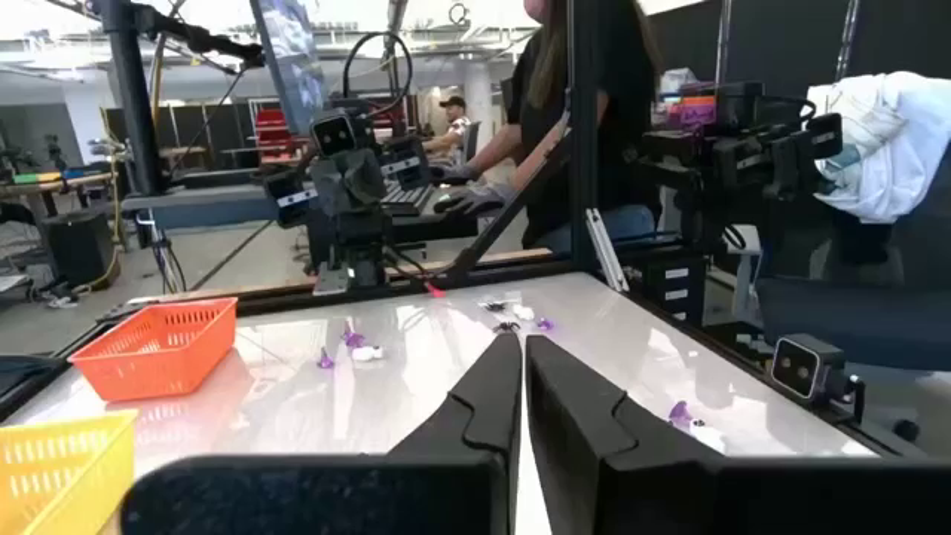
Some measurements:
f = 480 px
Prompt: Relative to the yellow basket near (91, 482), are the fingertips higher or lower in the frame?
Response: higher

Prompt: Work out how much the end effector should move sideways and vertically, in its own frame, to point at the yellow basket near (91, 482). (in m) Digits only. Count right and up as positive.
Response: (-0.26, -0.18)

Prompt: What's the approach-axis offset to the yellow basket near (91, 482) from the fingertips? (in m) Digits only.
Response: 0.14

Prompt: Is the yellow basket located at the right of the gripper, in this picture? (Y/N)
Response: N

